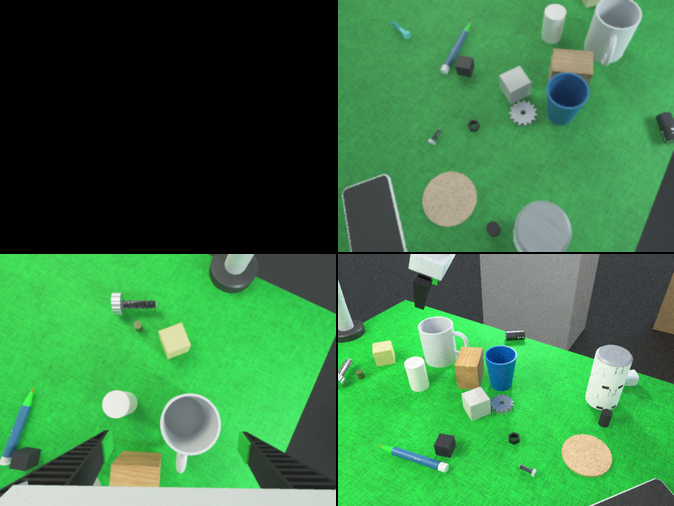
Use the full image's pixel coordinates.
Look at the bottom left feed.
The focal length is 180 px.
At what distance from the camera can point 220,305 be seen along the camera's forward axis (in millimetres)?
342

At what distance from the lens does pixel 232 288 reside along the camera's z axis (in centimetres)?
32.9

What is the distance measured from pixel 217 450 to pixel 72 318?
0.369 m

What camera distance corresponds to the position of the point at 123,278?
349 mm

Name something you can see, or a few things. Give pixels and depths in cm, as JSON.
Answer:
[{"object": "cylinder", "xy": [119, 403], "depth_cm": 25.7}, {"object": "cap", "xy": [138, 326], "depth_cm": 32.0}, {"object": "marker", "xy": [17, 430], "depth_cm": 30.5}, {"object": "bolt", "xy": [123, 304], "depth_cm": 31.8}, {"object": "block", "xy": [136, 470], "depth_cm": 24.9}, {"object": "cube", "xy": [174, 340], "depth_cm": 29.1}]

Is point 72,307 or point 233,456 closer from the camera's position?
point 233,456

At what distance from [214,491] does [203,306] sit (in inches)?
13.30

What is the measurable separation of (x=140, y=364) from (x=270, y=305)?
0.905ft

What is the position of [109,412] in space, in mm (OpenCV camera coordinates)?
(-85, 48, 255)

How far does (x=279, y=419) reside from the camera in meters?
0.319

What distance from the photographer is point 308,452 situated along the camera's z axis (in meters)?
1.166

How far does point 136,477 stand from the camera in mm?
248

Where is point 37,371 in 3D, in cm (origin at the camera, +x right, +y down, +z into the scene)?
(-24.6, -1.5, 33.0)

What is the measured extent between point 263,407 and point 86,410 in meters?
0.325

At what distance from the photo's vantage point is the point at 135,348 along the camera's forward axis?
1.094 feet

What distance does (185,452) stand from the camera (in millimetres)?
224

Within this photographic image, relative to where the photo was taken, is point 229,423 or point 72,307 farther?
point 72,307

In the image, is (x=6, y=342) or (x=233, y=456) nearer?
(x=233, y=456)
